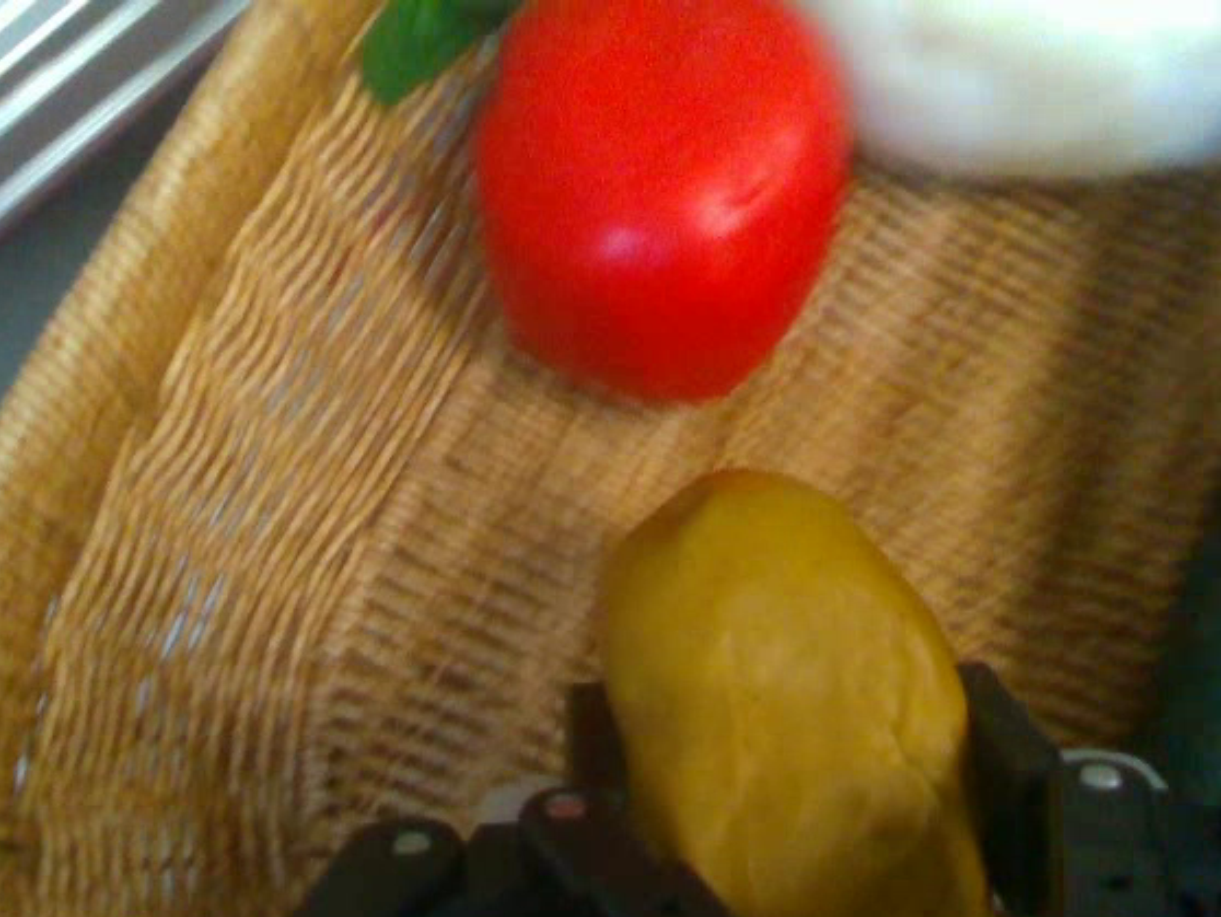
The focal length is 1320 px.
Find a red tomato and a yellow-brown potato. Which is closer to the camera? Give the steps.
Red tomato: at (657, 187), depth: about 22.3 cm
Yellow-brown potato: at (791, 699), depth: about 15.8 cm
Depths: 15.8 < 22.3
Closer: yellow-brown potato
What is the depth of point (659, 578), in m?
0.17
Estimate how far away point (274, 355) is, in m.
0.26
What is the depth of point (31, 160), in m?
0.44
